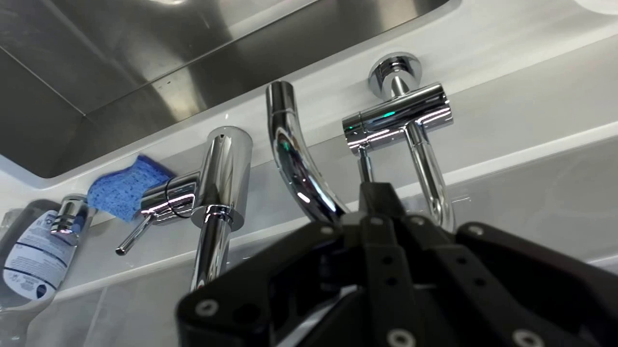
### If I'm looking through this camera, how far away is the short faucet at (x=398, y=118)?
12.2 in.

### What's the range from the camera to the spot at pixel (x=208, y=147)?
16.1 in.

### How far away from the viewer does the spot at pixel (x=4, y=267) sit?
17.4 in.

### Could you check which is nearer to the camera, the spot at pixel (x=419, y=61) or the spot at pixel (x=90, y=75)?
The spot at pixel (x=419, y=61).

